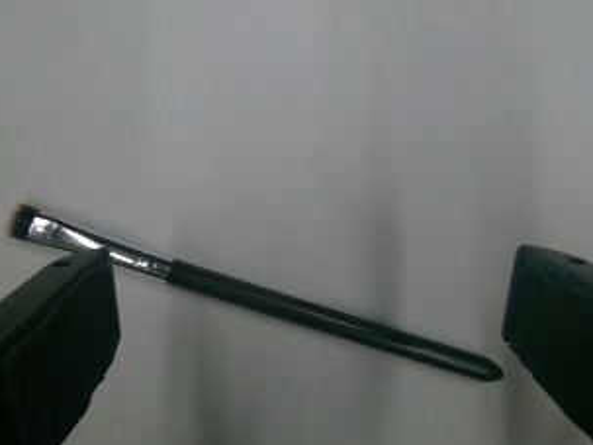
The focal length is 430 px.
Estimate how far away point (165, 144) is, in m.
0.130
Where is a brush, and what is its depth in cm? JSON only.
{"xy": [251, 289], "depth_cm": 12.7}
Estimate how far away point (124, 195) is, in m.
0.129
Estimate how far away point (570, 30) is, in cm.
13.9
